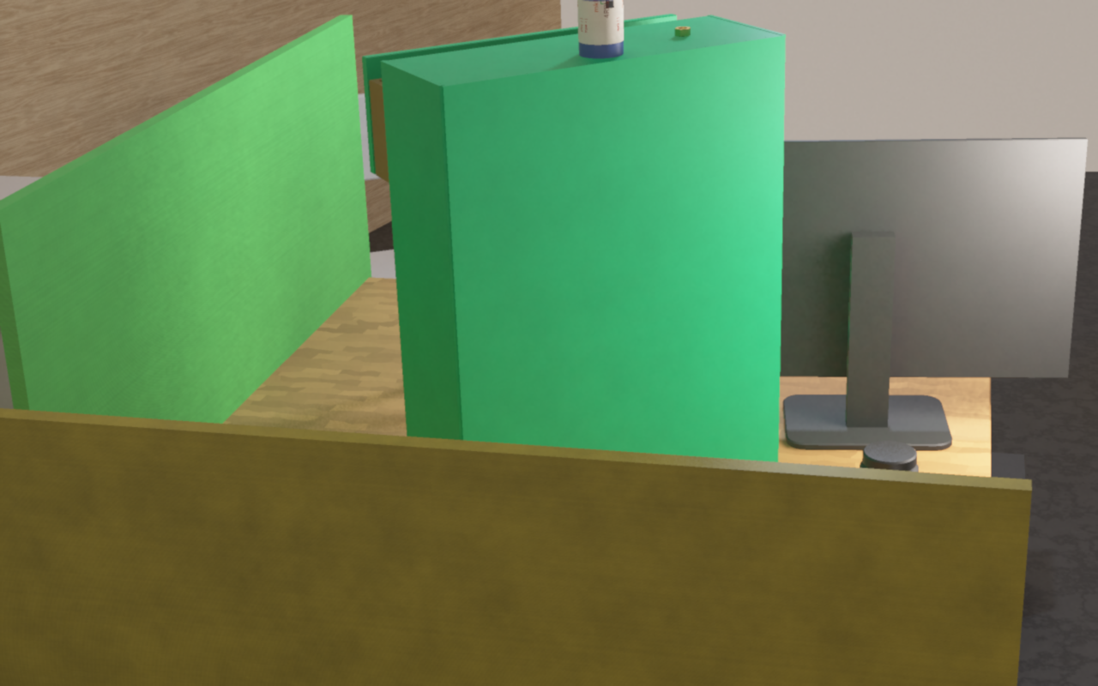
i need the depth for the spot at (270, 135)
approximately 8.3 ft
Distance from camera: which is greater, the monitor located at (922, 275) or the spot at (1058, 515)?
the spot at (1058, 515)
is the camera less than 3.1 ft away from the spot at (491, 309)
no
